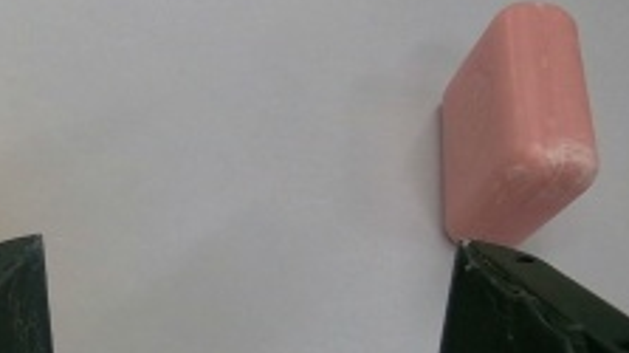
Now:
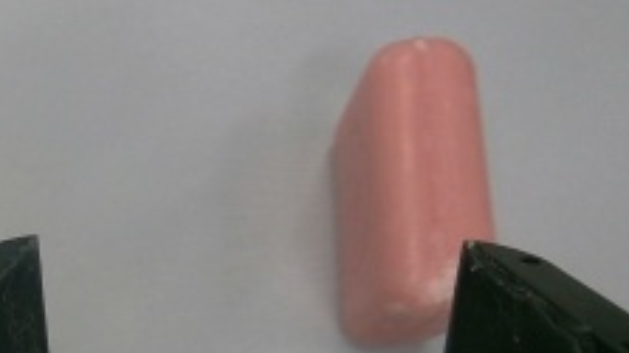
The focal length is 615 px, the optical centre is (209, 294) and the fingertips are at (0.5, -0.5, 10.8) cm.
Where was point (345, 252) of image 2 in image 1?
[452, 168]
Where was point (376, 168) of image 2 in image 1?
[499, 81]
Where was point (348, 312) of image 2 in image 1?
[451, 215]
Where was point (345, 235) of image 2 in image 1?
[453, 156]
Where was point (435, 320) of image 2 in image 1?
[549, 184]
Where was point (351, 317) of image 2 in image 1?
[454, 217]
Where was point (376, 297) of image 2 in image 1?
[492, 173]
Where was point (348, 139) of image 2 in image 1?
[462, 82]
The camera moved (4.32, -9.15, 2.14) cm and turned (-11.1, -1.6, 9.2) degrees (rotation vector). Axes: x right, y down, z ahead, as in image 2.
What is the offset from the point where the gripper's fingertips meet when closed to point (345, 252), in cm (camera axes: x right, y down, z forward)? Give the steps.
Same point in image 1: (452, 168)
Lens distortion: small
Corrected for the turn = (452, 168) rotated by (11.1, 1.6, -9.2) degrees = (454, -8)
Disparity in y = -8 − 252 = -260 px
Pixels from centre = -8 − 294 = -302 px
Depth = (focal length × move down − pixels from centre × move ahead) ÷ disparity = (615 × (-9.15) − (-302) × 2.14) ÷ (-260) = (-5627.25 − (-646.28)) ÷ (-260) = -4980.97 ÷ (-260) = 19.2 cm
Right of the camera = (x − centre x) × depth ÷ focal length = (345 − 209) × 19.2 ÷ 615 = 4.2 cm
Down from the camera = (y − centre y) × depth ÷ focal length = (252 − 294) × 19.2 ÷ 615 = -1.3 cm
From the fingertips = (right, down, depth) − fingertips = (4.2, -1.3, 19.2) − (0.5, -0.5, 10.8) = (3.7, -0.8, 8.4) cm
Would the fingertips close on that exact spot? no
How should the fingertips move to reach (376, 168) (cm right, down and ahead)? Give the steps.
Same point in image 1: (499, 81)
Lens distortion: small
Corrected for the turn = (499, 81) rotated by (11.1, 1.6, -9.2) degrees = (499, -120)
Disparity in y = -120 − 168 = -288 px
Pixels from centre = -120 − 294 = -414 px
Depth = (focal length × move down − pixels from centre × move ahead) ÷ disparity = (615 × (-9.15) − (-414) × 2.14) ÷ (-288) = (-5627.25 − (-885.96)) ÷ (-288) = -4741.29 ÷ (-288) = 16.5 cm
Right of the camera = (x − centre x) × depth ÷ focal length = (376 − 209) × 16.5 ÷ 615 = 4.5 cm
Down from the camera = (y − centre y) × depth ÷ focal length = (168 − 294) × 16.5 ÷ 615 = -3.4 cm
From the fingertips = (right, down, depth) − fingertips = (4.5, -3.4, 16.5) − (0.5, -0.5, 10.8) = (4.0, -2.9, 5.7) cm
Would the fingertips close on that exact spot? no
